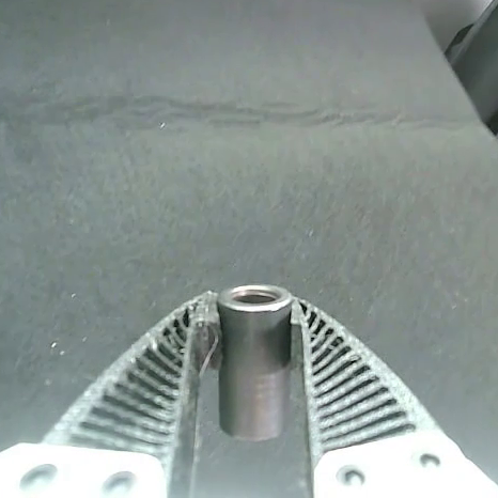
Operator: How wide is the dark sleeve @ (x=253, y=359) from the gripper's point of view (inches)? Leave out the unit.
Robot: 0.7
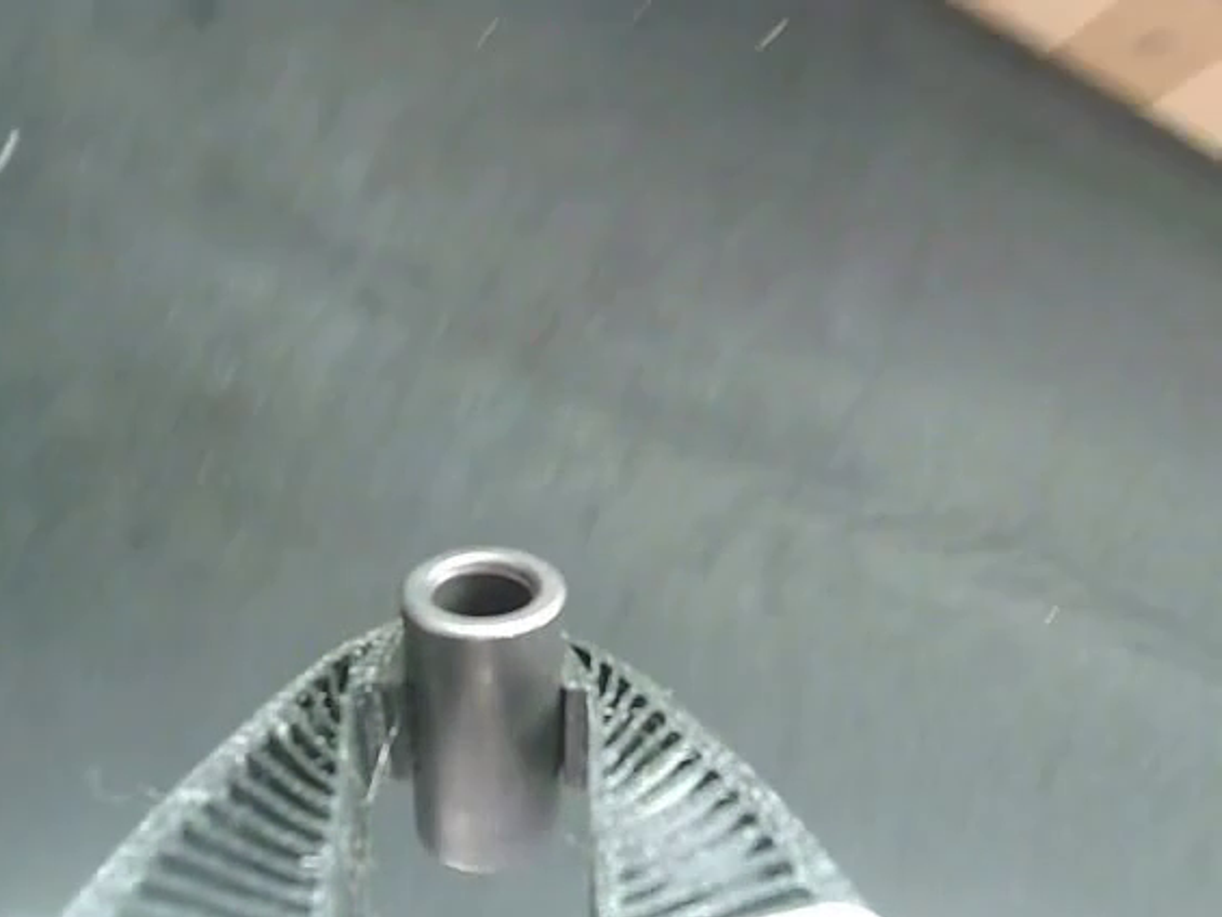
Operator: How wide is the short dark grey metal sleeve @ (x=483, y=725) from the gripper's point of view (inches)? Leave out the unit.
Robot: 0.8
